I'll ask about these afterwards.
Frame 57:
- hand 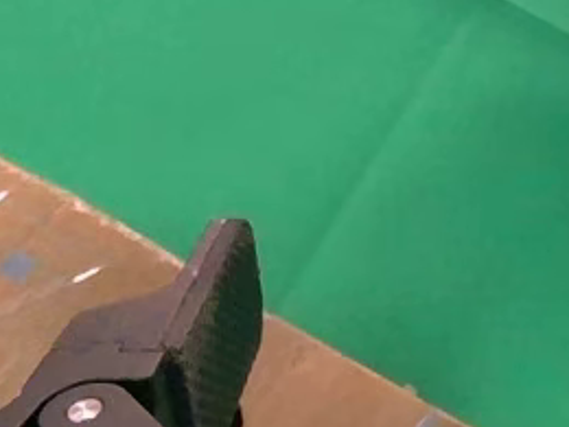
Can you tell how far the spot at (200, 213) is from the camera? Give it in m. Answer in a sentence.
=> From the viewpoint of this photo, the spot at (200, 213) is 0.504 metres away.
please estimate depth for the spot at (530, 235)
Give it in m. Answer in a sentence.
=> Judging by eye, the spot at (530, 235) is 0.501 metres from the camera.
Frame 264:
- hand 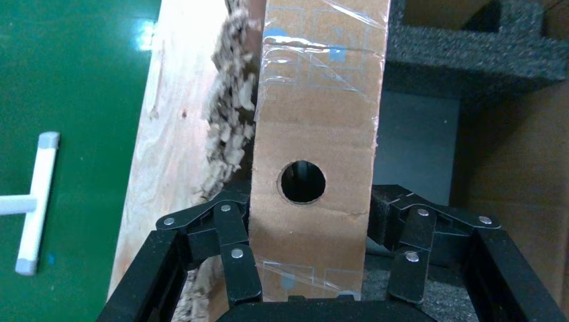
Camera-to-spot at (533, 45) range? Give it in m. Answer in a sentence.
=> The estimated depth of the spot at (533, 45) from the camera is 0.286 metres.
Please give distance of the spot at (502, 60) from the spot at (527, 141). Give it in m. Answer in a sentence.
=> The segment joining the spot at (502, 60) and the spot at (527, 141) has a length of 0.096 metres.
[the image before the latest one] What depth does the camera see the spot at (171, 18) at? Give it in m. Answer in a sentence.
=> The distance from the camera to the spot at (171, 18) is 0.541 metres.
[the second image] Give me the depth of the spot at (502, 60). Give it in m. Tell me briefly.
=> The spot at (502, 60) sits 0.289 metres from the camera.
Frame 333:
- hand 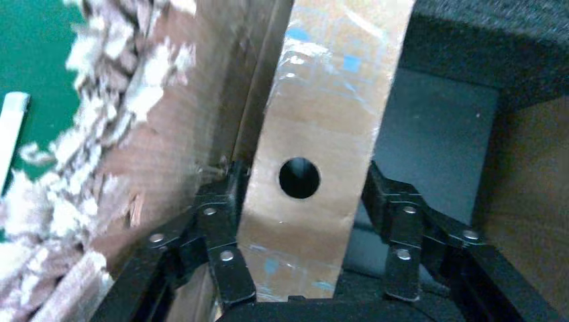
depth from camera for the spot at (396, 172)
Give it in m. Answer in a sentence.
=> Along the camera's viewing axis, the spot at (396, 172) is 0.304 metres out.
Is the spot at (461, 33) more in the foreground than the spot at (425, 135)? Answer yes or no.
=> Yes
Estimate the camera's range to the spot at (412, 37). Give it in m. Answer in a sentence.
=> Relative to the camera, the spot at (412, 37) sits at a depth of 0.244 metres.
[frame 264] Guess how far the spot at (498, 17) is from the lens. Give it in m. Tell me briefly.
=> The spot at (498, 17) sits 0.303 metres from the camera.
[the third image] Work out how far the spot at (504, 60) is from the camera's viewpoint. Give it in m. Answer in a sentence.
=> The spot at (504, 60) appears at a camera distance of 0.241 metres.
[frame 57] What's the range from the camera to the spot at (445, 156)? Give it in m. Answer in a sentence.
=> The photo places the spot at (445, 156) at a depth of 0.515 metres.
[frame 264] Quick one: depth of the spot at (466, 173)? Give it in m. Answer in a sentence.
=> The photo places the spot at (466, 173) at a depth of 0.398 metres.
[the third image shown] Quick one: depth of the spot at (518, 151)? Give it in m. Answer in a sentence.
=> The spot at (518, 151) lies at roughly 0.302 metres from the camera.
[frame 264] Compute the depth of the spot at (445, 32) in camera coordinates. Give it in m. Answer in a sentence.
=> Measured from the camera, the spot at (445, 32) is 0.295 metres away.
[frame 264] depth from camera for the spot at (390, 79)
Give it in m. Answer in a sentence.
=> The spot at (390, 79) has a depth from the camera of 0.346 metres.
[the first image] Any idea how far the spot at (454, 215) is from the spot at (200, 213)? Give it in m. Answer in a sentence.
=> The straight-line distance between the spot at (454, 215) and the spot at (200, 213) is 0.130 metres.
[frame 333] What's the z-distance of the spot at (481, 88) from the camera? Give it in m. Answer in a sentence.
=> The range from the camera to the spot at (481, 88) is 0.295 metres.
